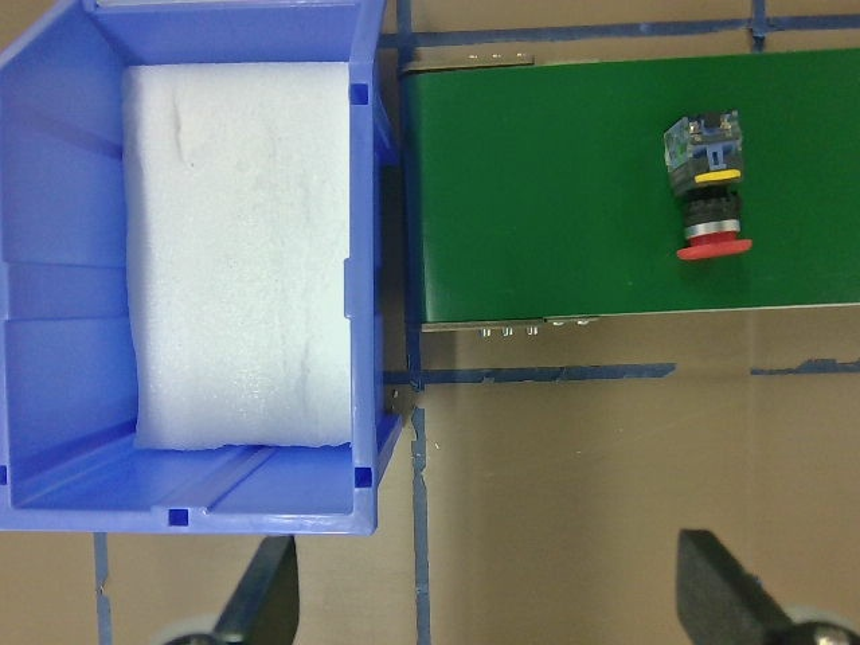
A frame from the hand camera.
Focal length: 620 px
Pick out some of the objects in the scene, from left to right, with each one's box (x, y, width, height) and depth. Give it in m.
- blue plastic bin: [0, 0, 400, 533], 0.366 m
- white foam sheet: [124, 63, 227, 386], 0.415 m
- green board: [404, 50, 456, 272], 0.363 m
- red emergency stop button: [677, 231, 75, 30], 0.342 m

